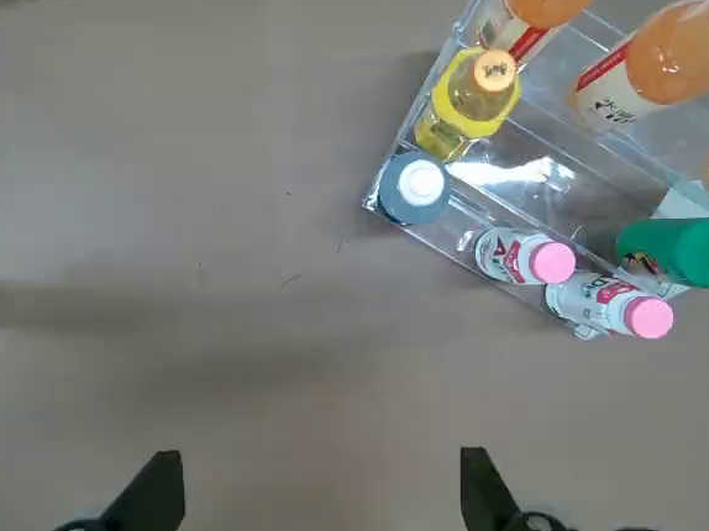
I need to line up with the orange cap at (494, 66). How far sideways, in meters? Right 0.104 meters
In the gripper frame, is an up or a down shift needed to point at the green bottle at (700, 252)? Up
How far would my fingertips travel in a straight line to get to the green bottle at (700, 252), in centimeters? Roughly 41.8 centimeters
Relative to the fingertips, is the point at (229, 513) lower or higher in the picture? Lower
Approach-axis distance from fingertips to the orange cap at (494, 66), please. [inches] Roughly 7.4 inches
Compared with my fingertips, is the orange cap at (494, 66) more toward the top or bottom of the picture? Top
